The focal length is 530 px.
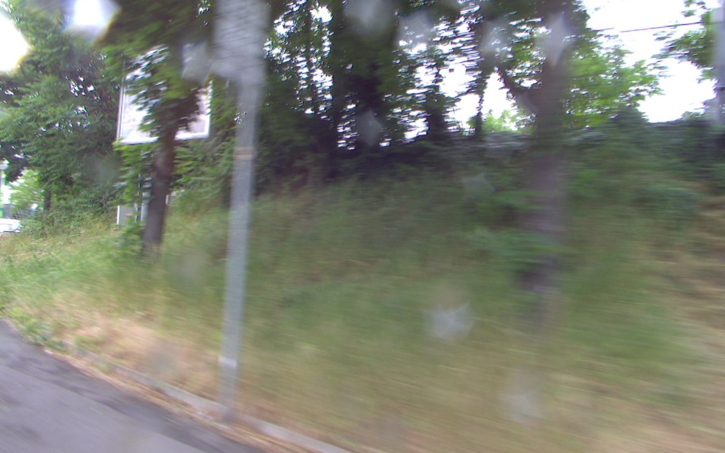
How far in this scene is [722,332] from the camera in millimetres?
5332

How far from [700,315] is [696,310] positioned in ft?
0.39

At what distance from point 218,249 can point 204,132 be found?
245 inches

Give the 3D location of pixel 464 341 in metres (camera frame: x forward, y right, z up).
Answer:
(4.42, 0.85, -0.93)

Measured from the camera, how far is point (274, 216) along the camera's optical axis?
10.4 metres

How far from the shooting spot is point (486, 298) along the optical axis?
5.19 meters

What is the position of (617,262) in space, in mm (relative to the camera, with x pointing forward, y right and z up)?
(5529, 2628, -368)

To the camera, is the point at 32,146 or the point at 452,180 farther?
the point at 32,146

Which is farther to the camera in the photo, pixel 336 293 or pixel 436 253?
pixel 436 253

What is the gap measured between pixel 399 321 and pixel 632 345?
1958 mm

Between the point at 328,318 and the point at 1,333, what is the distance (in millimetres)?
4834

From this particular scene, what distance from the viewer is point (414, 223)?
26.5 ft

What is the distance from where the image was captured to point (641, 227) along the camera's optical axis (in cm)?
669

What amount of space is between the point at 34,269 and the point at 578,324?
936cm

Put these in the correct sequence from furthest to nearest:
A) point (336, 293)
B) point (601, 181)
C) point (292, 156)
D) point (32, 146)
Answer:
point (32, 146)
point (292, 156)
point (601, 181)
point (336, 293)

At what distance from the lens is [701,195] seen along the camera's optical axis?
7745 mm

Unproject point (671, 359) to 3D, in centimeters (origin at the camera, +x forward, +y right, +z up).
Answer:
(410, 239, -100)

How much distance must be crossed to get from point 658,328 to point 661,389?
83cm

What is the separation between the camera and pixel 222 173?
12.4m

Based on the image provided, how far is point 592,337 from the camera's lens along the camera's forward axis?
4.57 meters

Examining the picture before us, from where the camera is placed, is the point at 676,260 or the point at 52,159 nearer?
the point at 676,260

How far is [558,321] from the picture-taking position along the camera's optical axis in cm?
445

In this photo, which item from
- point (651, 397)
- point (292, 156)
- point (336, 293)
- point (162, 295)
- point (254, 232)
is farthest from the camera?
point (292, 156)
